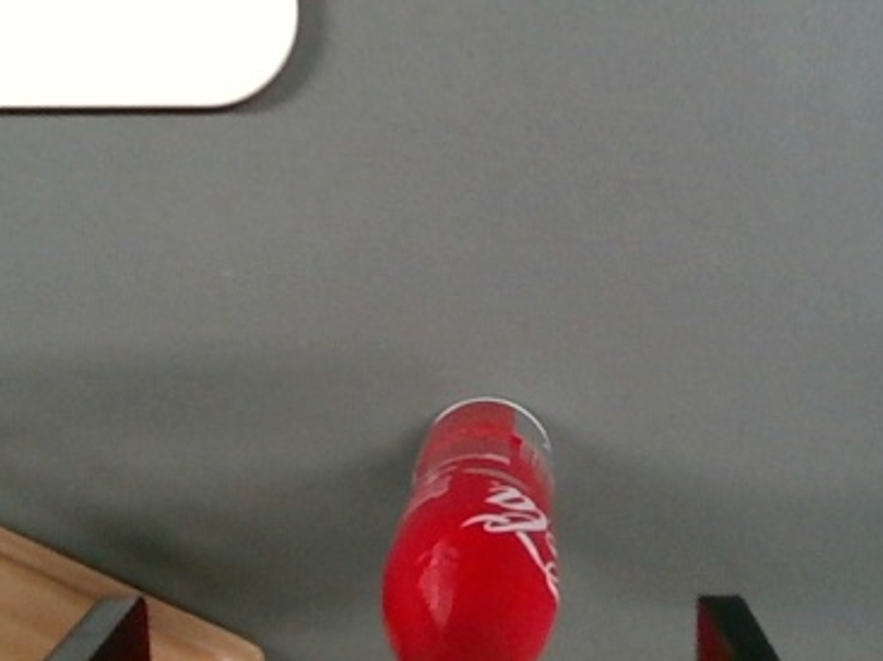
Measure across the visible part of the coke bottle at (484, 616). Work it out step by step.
True span ≈ 4.9 cm
Endpoints: (383, 616), (556, 616)
Span in the image = 556 - 383 = 173 px
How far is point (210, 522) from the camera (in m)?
0.391
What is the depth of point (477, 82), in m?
0.349
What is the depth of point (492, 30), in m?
0.345
